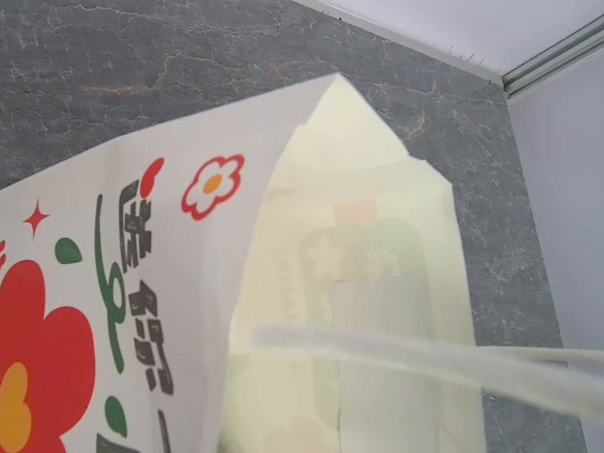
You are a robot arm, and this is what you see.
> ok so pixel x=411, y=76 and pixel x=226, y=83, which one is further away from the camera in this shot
Pixel x=411, y=76
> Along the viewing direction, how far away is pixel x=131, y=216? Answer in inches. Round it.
Roughly 5 inches
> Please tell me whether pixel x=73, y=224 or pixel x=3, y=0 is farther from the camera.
Pixel x=3, y=0
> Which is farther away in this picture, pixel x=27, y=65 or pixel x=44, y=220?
Pixel x=27, y=65
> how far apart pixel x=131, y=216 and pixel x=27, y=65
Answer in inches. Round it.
Roughly 13 inches
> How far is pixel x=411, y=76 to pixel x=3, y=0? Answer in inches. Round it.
Roughly 21 inches
